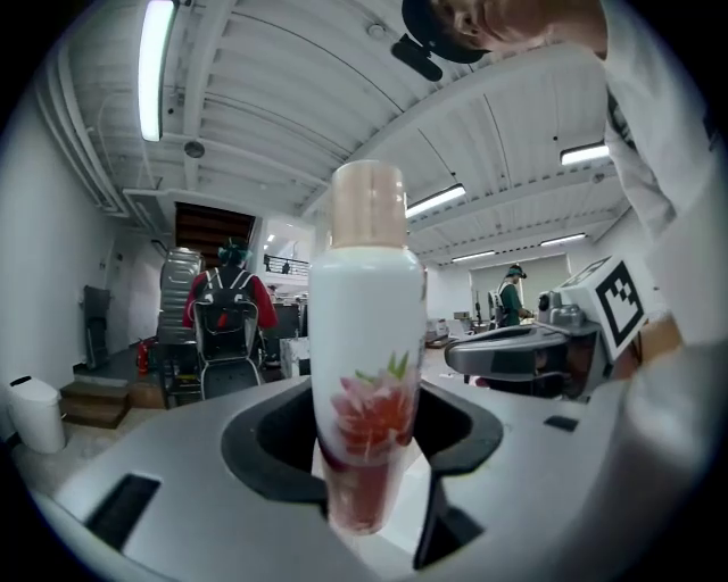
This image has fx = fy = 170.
white bottle (x, y) ... (367, 374)
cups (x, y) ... Not in this picture.
